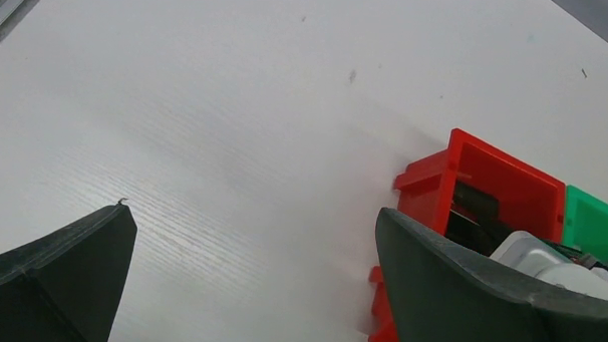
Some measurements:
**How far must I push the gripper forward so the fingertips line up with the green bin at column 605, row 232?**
12.8 cm along the approach axis.

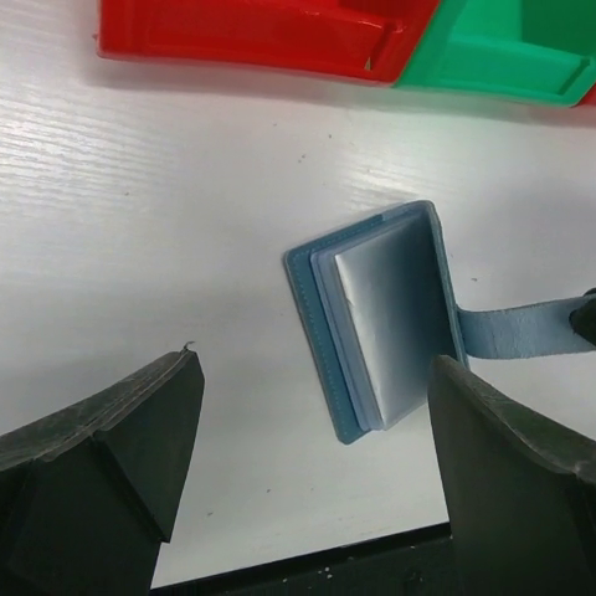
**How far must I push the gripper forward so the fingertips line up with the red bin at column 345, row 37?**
12.6 cm along the approach axis.

